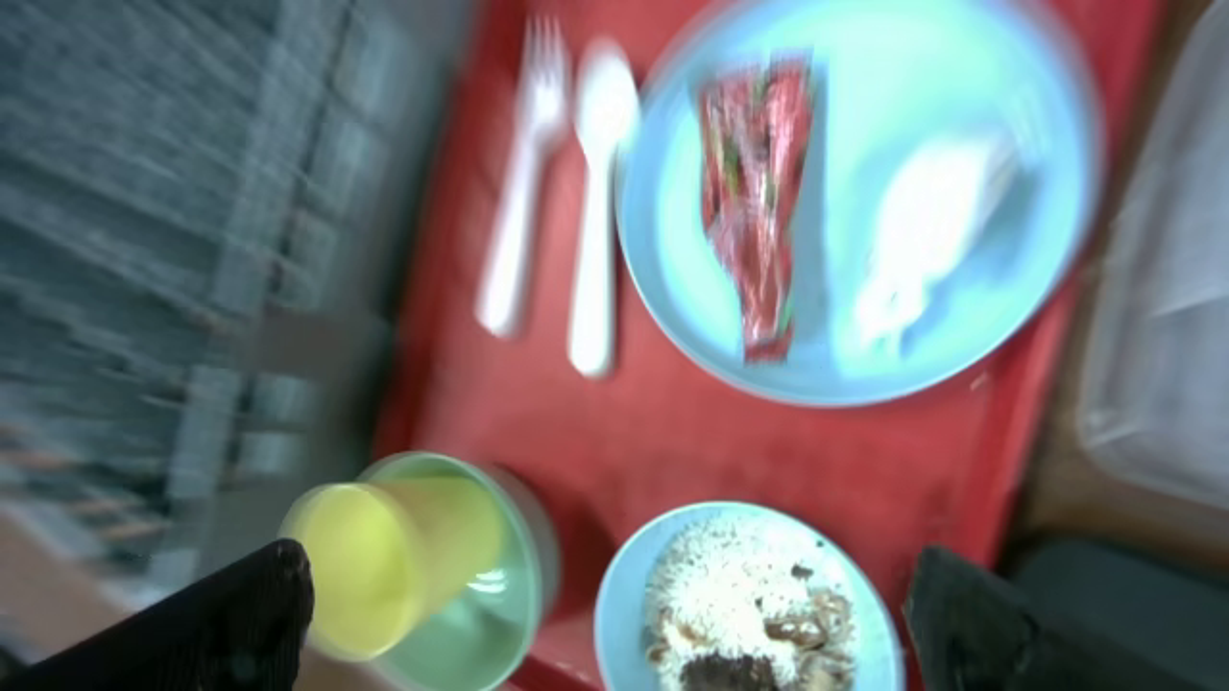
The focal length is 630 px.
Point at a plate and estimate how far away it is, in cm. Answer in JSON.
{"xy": [932, 66], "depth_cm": 25.9}
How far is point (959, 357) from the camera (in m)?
0.24
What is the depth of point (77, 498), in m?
0.35
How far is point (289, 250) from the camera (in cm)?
29.2
